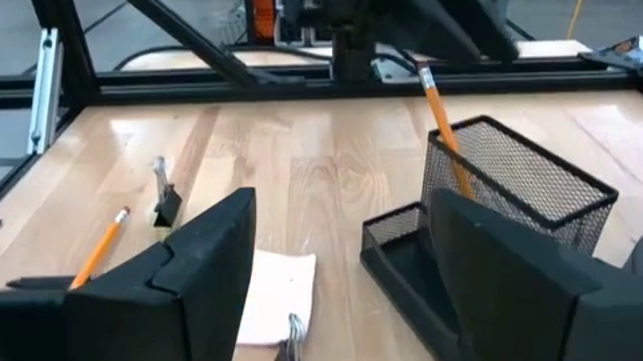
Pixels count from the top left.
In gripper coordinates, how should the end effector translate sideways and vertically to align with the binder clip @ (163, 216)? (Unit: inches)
Left 4.7 inches, then down 5.0 inches.
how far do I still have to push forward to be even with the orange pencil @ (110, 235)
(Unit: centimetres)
20.3 centimetres.
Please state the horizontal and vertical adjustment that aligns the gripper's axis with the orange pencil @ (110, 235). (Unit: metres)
Left 0.167 metres, then down 0.148 metres.
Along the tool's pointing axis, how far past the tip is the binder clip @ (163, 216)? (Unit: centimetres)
19.8 centimetres.
